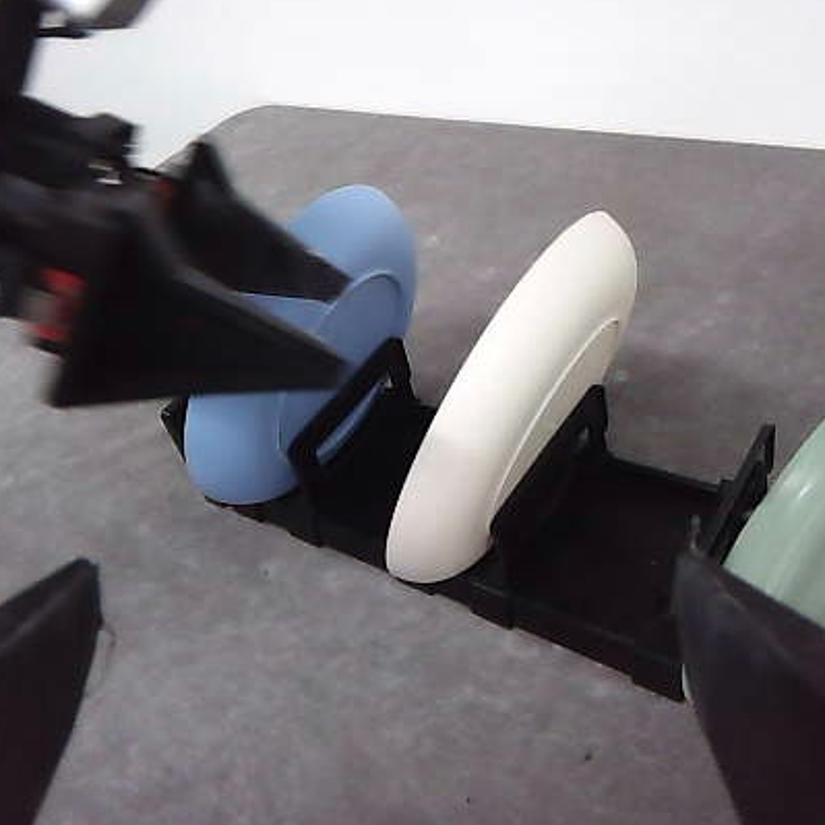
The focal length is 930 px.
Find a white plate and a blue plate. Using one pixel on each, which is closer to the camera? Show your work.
White plate: at (546, 346), depth: about 37.5 cm
Blue plate: at (238, 433), depth: about 47.1 cm
Comparison: 37.5 < 47.1
Closer to the camera: white plate
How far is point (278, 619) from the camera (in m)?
0.515
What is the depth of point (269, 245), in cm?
38.1
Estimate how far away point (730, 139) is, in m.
0.779
